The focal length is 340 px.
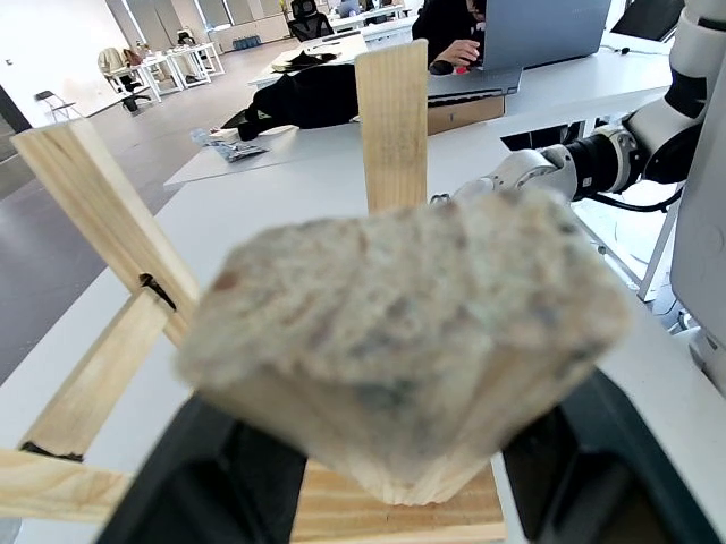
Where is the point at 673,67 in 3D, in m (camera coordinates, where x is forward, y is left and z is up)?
(0.313, -0.272, 0.208)

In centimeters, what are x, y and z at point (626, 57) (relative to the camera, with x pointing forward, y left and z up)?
(90.8, -65.6, 62.4)

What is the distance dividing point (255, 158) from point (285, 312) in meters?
0.888

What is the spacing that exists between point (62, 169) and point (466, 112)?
73.7cm

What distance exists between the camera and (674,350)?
0.277 metres

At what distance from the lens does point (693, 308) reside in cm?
25.2

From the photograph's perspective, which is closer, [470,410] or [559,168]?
[470,410]

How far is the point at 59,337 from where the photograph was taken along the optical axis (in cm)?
43.2

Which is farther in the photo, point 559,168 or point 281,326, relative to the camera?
point 559,168

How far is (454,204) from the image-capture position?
62mm

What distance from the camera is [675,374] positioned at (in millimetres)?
263

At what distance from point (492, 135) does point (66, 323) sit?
2.481ft

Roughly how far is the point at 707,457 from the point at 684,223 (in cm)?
16.0

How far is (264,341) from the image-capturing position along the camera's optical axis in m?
0.050

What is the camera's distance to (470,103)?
708 mm

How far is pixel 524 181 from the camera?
0.338 m

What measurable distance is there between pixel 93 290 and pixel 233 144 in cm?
52.5

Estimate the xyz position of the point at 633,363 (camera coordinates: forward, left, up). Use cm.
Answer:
(27.6, -20.2, -5.9)

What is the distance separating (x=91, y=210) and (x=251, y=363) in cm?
13.3

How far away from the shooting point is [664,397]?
25.3 centimetres
